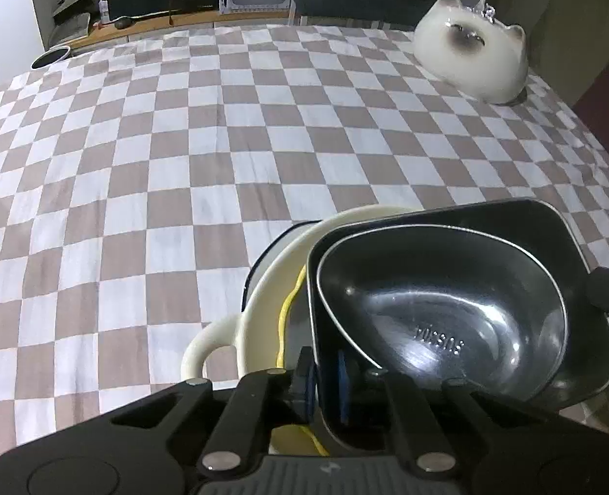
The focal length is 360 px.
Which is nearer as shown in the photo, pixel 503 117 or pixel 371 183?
pixel 371 183

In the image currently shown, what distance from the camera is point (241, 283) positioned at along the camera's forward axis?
0.835 feet

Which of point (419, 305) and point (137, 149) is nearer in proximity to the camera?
point (419, 305)

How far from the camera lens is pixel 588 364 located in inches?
4.92

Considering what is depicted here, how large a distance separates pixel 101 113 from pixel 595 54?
2759 millimetres

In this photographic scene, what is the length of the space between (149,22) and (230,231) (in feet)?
6.559

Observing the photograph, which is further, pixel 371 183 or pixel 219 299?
pixel 371 183

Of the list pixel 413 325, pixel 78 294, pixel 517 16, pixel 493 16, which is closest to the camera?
pixel 413 325

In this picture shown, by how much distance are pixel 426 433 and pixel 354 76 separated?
0.444m

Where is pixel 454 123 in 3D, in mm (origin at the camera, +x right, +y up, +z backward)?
(178, 152, -395)

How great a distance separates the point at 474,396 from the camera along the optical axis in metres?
0.083

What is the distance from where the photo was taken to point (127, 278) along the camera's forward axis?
0.814 ft

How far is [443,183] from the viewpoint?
0.333 meters

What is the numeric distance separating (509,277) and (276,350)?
0.388ft

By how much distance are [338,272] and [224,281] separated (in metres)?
0.117

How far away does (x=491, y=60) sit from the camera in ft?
1.271

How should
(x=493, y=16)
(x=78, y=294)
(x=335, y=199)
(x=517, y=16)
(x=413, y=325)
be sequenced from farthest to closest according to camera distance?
(x=517, y=16) → (x=493, y=16) → (x=335, y=199) → (x=78, y=294) → (x=413, y=325)

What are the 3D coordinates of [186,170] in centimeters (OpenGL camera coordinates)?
(-10.6, 7.0, -31.1)

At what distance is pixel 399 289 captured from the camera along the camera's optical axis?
0.171 metres

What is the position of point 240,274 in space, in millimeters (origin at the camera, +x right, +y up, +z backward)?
(-46, -19, -259)

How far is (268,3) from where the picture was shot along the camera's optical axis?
167.7cm

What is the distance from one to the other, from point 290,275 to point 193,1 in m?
2.071

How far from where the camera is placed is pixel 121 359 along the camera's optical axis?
0.214m
